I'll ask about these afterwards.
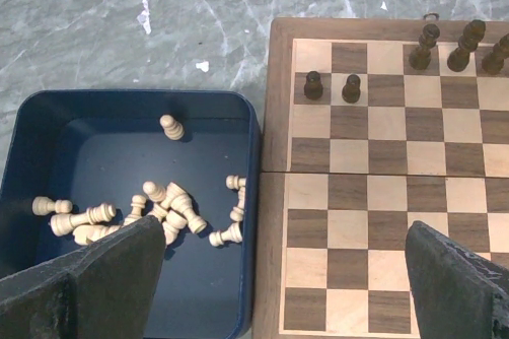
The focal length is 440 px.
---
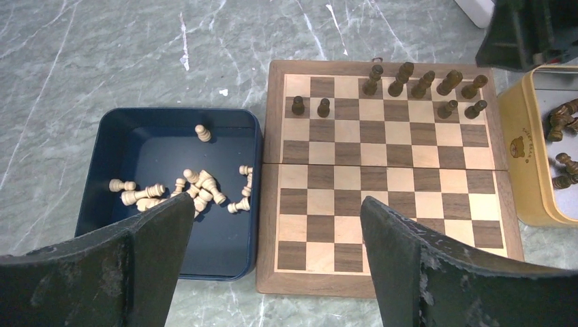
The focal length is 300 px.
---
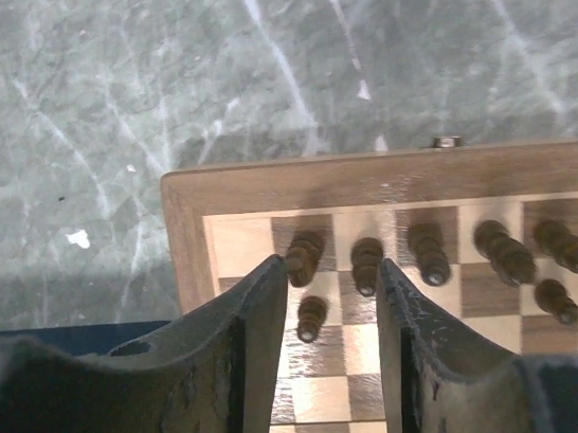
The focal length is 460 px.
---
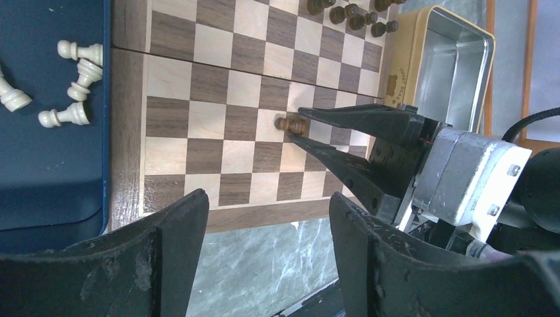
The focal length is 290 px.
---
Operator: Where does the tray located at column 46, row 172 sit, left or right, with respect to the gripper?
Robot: left
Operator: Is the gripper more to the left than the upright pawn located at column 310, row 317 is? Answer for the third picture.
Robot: nope
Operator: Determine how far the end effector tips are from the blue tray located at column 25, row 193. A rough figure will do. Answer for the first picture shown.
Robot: 288 millimeters
